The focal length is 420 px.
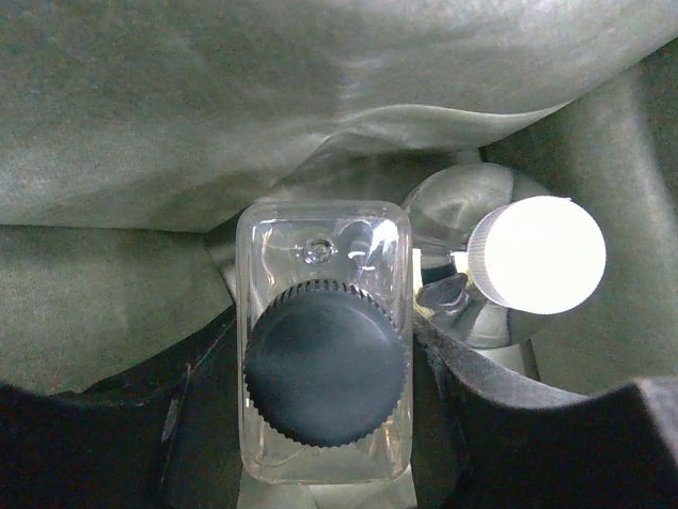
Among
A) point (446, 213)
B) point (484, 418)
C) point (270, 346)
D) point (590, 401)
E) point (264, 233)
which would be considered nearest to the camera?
point (590, 401)

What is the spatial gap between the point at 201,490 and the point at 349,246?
2.46 inches

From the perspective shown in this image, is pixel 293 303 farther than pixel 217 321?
No

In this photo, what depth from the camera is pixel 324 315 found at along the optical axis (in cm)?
8.5

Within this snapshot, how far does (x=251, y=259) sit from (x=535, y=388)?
0.069m

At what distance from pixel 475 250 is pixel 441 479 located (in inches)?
2.21

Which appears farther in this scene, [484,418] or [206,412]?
[206,412]

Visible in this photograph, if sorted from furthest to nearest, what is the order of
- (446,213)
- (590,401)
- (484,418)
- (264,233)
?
(446,213) > (264,233) > (484,418) > (590,401)

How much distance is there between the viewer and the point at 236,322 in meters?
0.116

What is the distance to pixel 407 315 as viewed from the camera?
10.8cm

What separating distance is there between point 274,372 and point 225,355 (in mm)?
24

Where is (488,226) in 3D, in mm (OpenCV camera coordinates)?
(38, -7, 108)

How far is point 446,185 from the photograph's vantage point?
155mm

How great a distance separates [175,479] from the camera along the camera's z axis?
72mm

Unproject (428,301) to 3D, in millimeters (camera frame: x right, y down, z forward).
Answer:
(32, 17, 151)

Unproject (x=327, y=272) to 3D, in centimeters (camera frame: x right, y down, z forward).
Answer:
(-0.3, 0.4, 10.4)

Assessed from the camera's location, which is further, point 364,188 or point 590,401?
point 364,188

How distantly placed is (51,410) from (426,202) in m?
0.134

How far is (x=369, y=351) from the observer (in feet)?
0.277

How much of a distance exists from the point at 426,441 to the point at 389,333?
0.034 m

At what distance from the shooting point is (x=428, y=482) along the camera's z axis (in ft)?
0.319

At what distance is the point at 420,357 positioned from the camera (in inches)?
4.15

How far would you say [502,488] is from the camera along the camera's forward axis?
2.41 inches
